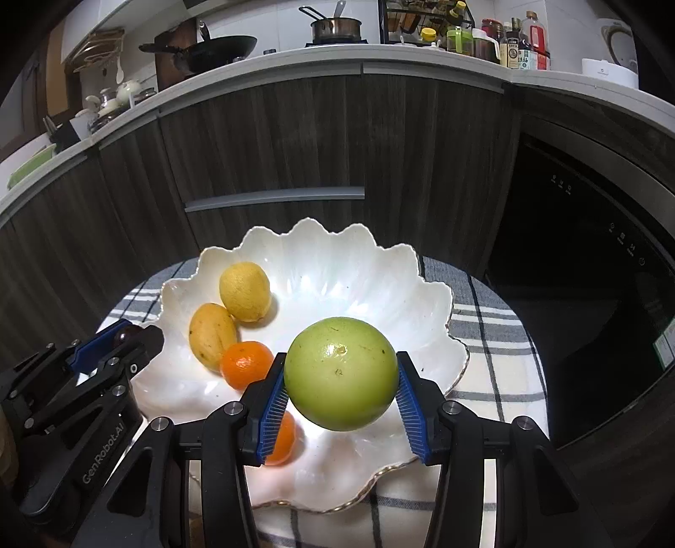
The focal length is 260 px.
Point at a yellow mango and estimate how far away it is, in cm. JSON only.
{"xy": [212, 333], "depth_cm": 21.9}
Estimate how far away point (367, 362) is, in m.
0.087
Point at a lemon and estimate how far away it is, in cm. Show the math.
Location: (245, 292)
Edge pixels: (240, 261), (249, 323)
Size in the image = √((249 − 240)² + (323 − 261)²) = 63 px
Actual size ≈ 6.3 cm
Distance = focal length × actual size ÷ size in the image = 260 × 6.3 ÷ 63 = 26.0 cm
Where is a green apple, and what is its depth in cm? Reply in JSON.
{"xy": [341, 373], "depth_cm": 8.4}
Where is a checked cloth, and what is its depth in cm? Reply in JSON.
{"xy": [494, 363], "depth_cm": 22.3}
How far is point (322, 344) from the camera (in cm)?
8.9
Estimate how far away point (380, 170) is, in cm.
62.1
